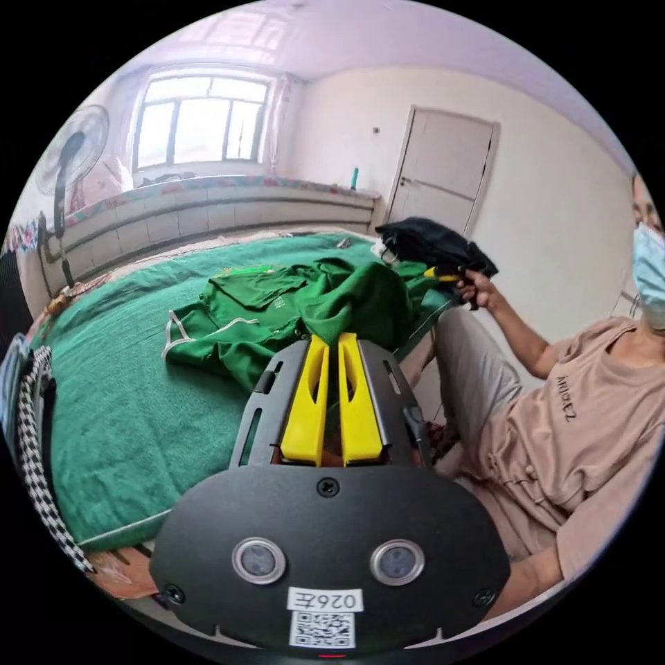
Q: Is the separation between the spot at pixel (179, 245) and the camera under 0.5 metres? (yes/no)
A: no
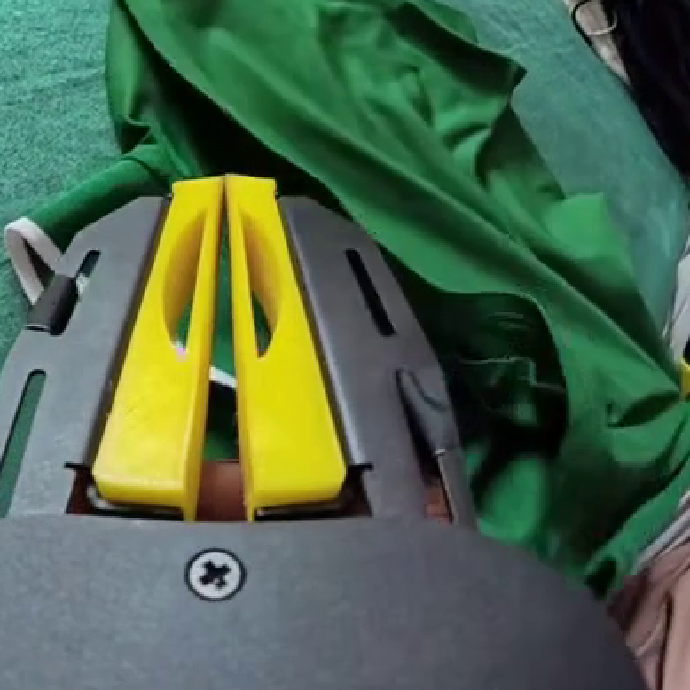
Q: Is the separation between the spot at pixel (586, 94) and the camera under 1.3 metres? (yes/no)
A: yes
